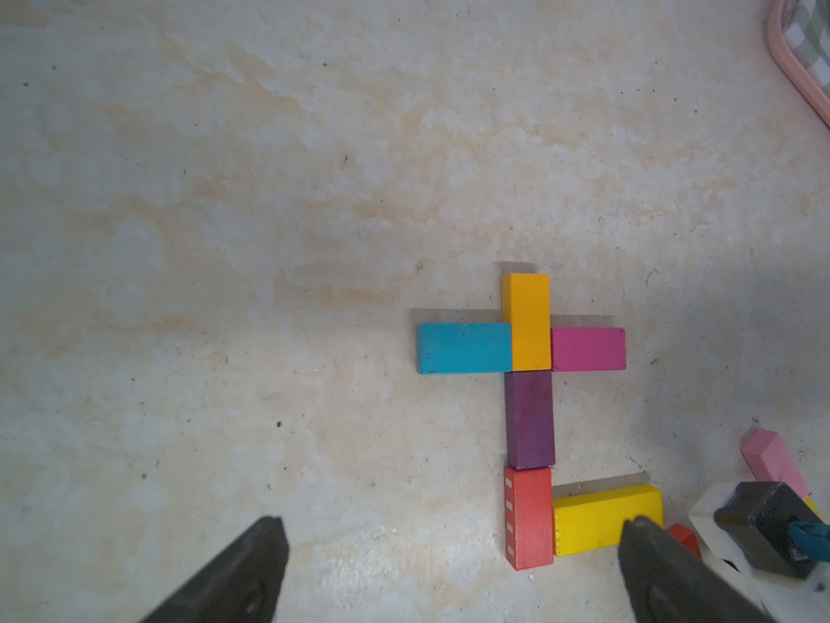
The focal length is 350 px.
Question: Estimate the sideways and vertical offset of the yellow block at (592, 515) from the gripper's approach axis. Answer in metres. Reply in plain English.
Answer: The gripper should go 0.101 meters to the right and 0.123 meters down.

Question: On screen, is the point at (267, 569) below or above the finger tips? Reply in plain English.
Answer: In the picture, the point at (267, 569) is below the finger tips.

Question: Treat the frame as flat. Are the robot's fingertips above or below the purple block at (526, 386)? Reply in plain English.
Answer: In the frame, the robot's fingertips are below the purple block at (526, 386).

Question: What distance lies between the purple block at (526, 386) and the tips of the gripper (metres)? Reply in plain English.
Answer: I estimate 0.142 meters.

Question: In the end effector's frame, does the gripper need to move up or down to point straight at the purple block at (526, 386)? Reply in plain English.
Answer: In the end effector's frame, pointing straight at the purple block at (526, 386) requires the gripper to move down.

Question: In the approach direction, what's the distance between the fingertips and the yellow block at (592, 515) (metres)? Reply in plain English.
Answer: Around 0.092 meters forward.

